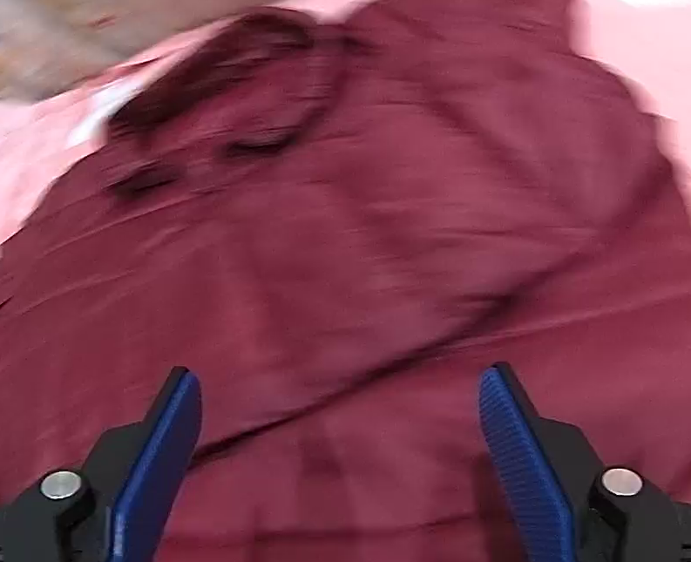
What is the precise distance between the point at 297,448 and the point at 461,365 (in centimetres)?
5.5

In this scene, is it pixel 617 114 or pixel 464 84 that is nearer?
pixel 617 114

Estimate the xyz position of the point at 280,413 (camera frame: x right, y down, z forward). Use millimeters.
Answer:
(-21, 42, 169)

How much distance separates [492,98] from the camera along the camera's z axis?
22.3cm

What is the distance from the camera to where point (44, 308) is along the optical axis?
0.322 m

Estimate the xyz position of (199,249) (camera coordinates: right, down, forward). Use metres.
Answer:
(-0.077, -0.016, 0.277)

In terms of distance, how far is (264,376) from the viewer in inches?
7.27

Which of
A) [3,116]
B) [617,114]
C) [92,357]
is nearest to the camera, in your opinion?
[617,114]

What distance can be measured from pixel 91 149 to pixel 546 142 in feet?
1.592

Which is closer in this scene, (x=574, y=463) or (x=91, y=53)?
(x=574, y=463)

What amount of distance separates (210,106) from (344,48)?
0.452 feet

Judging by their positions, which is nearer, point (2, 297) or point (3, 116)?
point (2, 297)

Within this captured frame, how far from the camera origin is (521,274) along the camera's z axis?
0.531ft

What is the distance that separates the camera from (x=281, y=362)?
0.610 feet

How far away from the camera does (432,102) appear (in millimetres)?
244

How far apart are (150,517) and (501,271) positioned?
0.412 ft

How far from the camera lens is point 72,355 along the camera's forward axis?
0.264m

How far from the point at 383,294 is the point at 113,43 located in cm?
56.8

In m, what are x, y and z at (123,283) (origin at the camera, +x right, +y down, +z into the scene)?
(-0.127, 0.003, 0.292)

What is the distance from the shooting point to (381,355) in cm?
16.6

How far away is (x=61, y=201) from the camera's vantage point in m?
0.428

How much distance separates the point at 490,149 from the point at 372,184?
0.175 feet

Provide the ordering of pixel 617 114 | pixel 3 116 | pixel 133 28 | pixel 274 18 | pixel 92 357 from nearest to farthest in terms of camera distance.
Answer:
1. pixel 617 114
2. pixel 92 357
3. pixel 274 18
4. pixel 133 28
5. pixel 3 116
